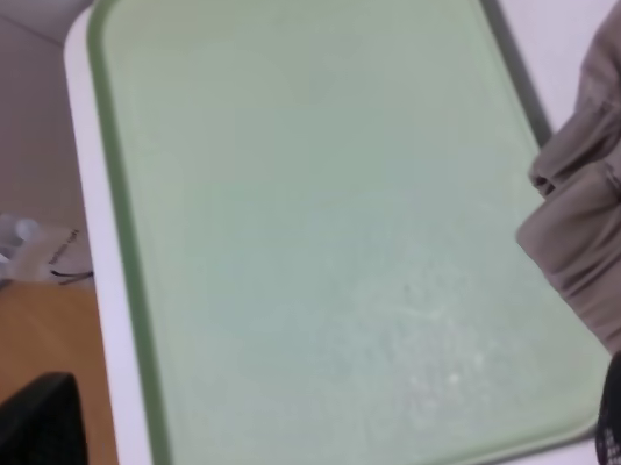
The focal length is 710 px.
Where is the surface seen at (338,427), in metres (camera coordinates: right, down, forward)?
(0.014, 0.098, 0.358)

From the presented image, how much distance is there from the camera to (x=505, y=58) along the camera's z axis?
350 millimetres

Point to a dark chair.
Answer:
(7, 449)

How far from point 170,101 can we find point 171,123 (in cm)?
1.6

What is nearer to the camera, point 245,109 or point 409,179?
point 409,179

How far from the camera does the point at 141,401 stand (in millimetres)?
432

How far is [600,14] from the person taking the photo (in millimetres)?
328

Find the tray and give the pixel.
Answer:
(321, 227)

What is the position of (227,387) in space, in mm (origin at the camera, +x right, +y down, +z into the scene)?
(-47, 88, 401)

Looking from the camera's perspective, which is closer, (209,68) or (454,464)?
(454,464)

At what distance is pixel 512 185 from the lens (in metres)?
0.33

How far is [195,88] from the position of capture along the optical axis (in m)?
0.46

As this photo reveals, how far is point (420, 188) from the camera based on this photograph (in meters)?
0.36

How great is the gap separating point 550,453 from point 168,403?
0.728 feet

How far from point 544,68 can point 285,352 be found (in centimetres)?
19.6

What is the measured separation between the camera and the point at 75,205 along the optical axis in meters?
0.87

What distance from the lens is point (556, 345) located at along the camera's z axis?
12.07 inches

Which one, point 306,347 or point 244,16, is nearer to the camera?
point 306,347
